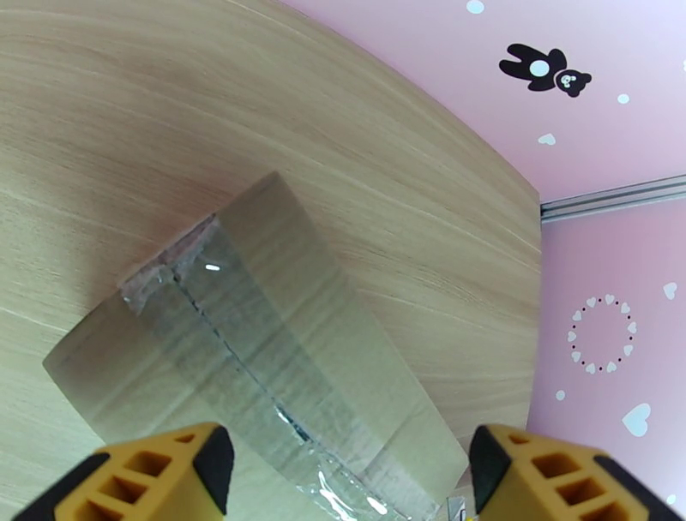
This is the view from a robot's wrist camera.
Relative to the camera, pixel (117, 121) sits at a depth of 9.6 in.
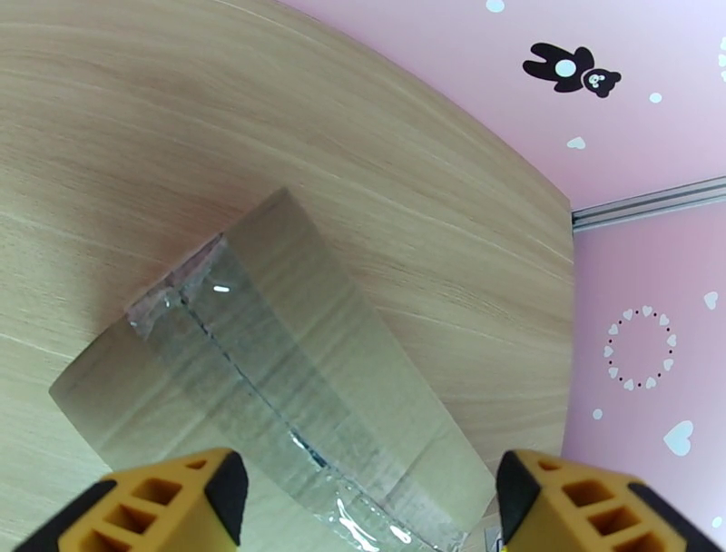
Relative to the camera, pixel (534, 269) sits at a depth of 23.0 in.
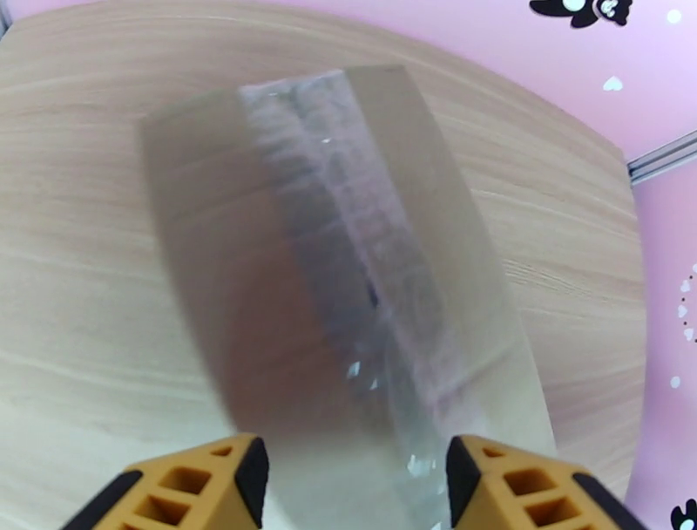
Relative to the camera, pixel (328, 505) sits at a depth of 4.5 in.
